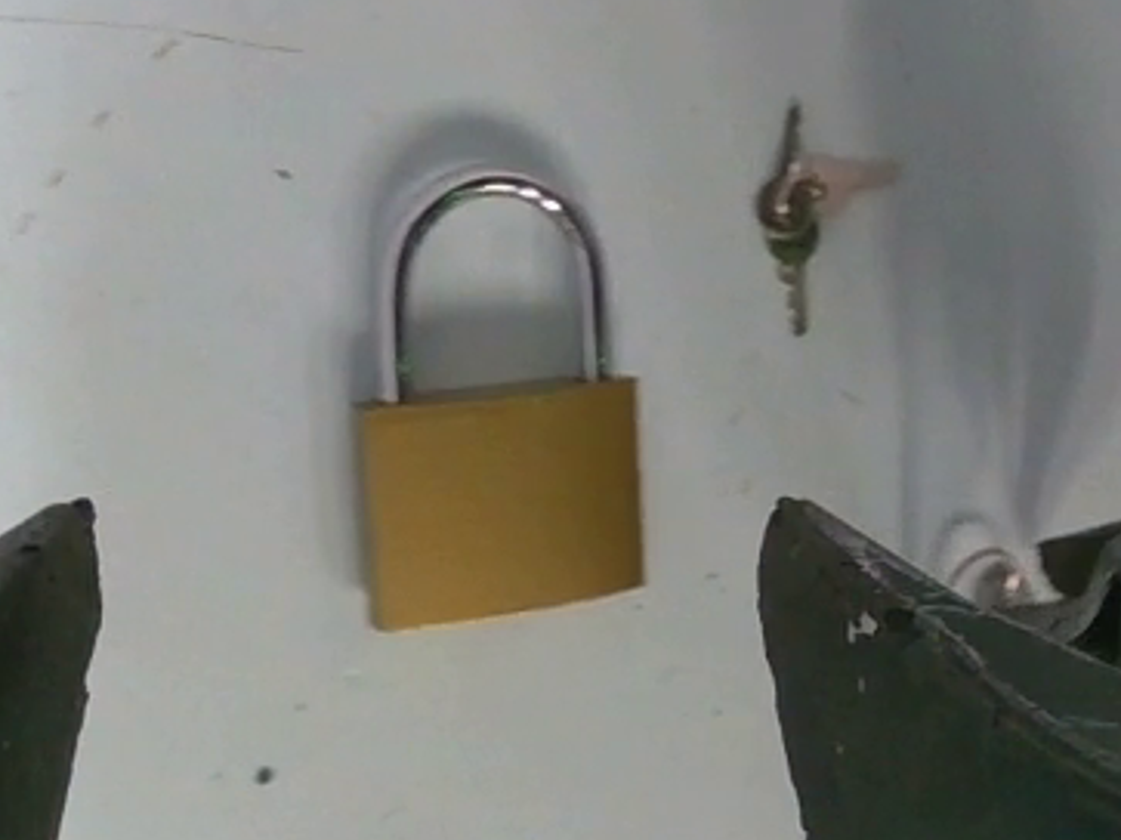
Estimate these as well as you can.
**Question:** Does the brass padlock at [501, 464] have a width larger than 30 millimeters?
**Answer:** yes

**Question:** Looking at the frame, which way is the silver shackle at [492, 183] from the brass padlock at [501, 464], up or down?
**Answer:** up

